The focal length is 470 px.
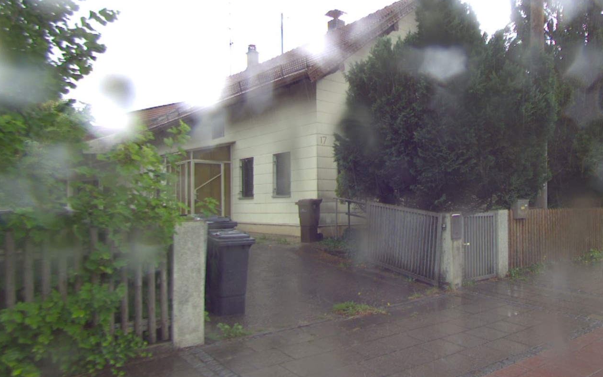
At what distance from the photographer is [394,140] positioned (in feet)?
25.5

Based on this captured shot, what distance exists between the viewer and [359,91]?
8.24 meters

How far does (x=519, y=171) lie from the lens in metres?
7.72

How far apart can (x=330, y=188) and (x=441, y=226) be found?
16.9 feet

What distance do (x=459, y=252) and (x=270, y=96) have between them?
796 cm

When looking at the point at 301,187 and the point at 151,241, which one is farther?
the point at 301,187

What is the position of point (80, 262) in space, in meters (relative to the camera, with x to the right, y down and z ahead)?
(-1.70, 0.55, 3.91)

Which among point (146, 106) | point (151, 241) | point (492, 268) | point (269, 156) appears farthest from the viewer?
point (146, 106)

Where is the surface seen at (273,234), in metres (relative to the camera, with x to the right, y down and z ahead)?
(-0.65, 1.04, 11.44)

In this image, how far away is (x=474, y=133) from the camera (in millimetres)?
7140

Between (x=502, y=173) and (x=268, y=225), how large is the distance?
7.15 meters

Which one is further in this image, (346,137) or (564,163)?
(564,163)

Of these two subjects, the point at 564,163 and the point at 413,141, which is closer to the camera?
the point at 413,141

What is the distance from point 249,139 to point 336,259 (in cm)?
651

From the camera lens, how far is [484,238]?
23.4 feet

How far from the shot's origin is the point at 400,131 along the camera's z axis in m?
7.73

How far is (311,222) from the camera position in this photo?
34.4 ft

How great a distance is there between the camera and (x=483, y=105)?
715 cm

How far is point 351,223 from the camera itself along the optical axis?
11.9m

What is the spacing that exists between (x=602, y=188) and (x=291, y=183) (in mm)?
9577

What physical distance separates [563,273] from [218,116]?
11202mm

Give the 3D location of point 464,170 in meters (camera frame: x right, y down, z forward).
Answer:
(2.61, -0.29, 7.34)

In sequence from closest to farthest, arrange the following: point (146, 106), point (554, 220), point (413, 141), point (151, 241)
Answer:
point (151, 241), point (413, 141), point (554, 220), point (146, 106)
